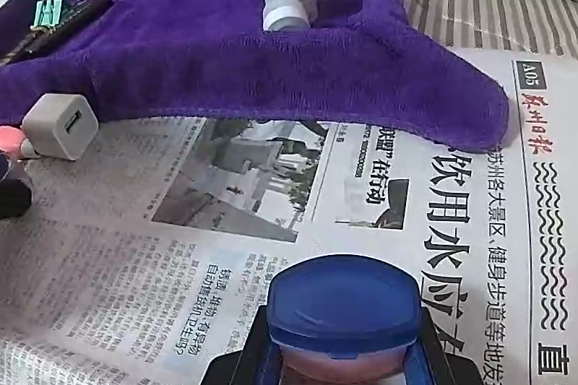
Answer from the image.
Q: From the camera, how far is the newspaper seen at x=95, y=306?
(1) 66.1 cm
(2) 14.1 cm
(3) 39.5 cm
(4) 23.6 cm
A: 2
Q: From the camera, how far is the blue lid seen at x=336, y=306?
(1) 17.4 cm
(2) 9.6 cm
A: 2
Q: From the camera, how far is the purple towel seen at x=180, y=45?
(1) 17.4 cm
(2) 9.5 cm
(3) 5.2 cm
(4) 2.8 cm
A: 1
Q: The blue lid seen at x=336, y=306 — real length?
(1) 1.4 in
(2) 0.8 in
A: 1
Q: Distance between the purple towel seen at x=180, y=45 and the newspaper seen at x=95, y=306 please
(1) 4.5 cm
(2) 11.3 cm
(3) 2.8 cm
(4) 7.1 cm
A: 2
